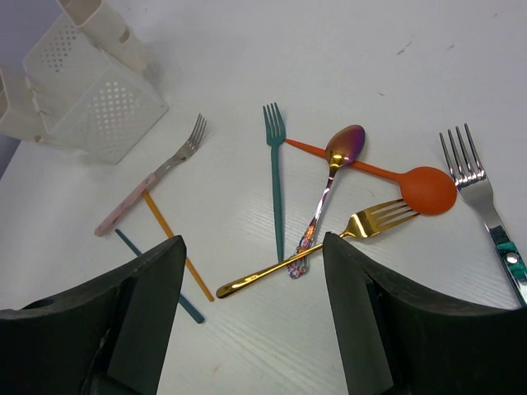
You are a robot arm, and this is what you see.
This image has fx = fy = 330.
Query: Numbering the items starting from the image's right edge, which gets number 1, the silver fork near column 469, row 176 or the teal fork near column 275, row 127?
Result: the silver fork
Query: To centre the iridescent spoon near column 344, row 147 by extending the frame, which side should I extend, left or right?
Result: right
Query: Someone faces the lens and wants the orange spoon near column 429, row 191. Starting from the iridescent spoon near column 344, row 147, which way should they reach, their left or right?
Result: left
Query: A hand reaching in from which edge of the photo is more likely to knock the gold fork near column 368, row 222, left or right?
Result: right
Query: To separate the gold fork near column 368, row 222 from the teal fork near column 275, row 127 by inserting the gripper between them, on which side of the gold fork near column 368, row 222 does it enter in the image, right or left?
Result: left
